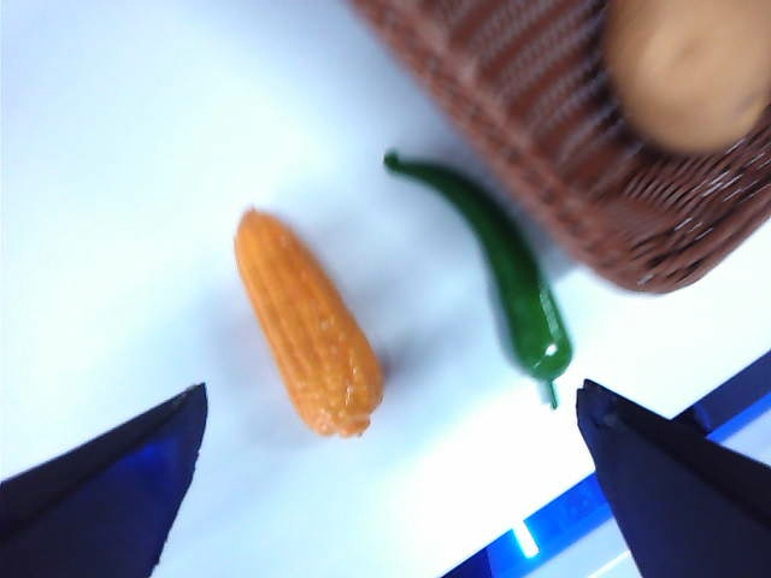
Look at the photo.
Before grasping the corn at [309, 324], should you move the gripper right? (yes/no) No
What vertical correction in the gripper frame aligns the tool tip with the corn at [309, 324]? Down by 1.8 in
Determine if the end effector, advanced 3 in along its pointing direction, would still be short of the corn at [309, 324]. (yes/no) Yes
